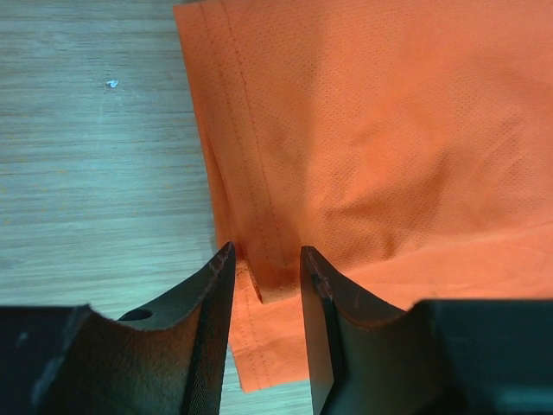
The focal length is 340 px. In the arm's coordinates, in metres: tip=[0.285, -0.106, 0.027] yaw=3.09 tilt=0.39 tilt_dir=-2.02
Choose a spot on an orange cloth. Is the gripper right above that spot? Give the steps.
Orange cloth: at (377, 133)
Spot straight below the gripper: (268, 243)
Gap right in the picture: about 0.049 m
Gap up in the picture: about 0.047 m
Picture right, in the arm's axes = (cos(yaw), sin(yaw)) = (cos(3.09), sin(3.09)) = (-0.999, 0.052)
Picture up, in the arm's axes = (-sin(yaw), cos(yaw)) = (-0.052, -0.999)
Move = gap right * picture right + gap up * picture up = 0.049 * (-0.999, 0.052) + 0.047 * (-0.052, -0.999) = (-0.051, -0.044) m
Goal = tip + move = (0.285, -0.106) + (-0.051, -0.044) = (0.234, -0.150) m
Distance to move = sqrt((-0.051)^2 + (-0.044)^2) = 0.067 m
Lined up (within 0.02 m)? 0.067 >= 0.02, so no
